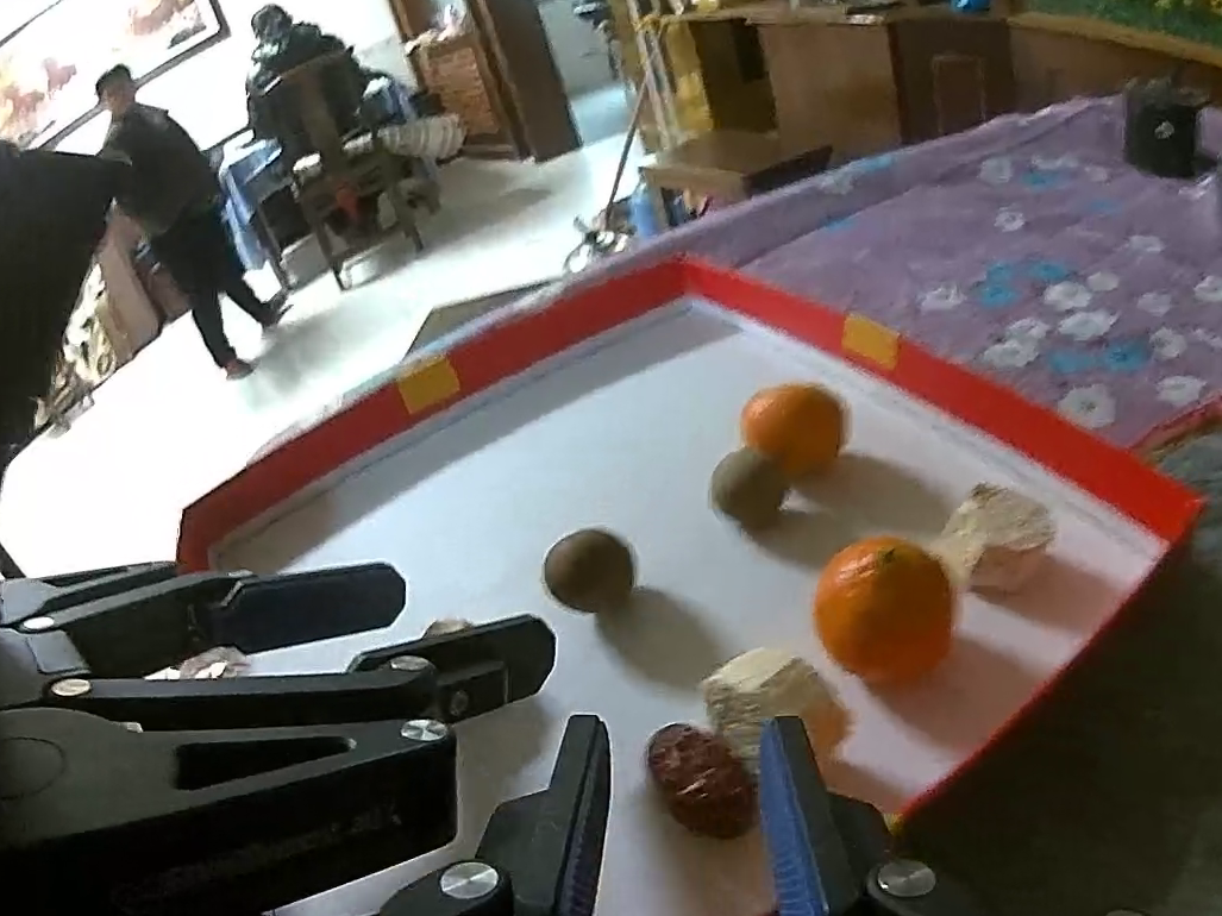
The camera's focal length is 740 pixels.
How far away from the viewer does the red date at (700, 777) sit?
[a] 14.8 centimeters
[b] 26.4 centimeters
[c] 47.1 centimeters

a

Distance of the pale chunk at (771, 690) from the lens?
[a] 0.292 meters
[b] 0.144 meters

b

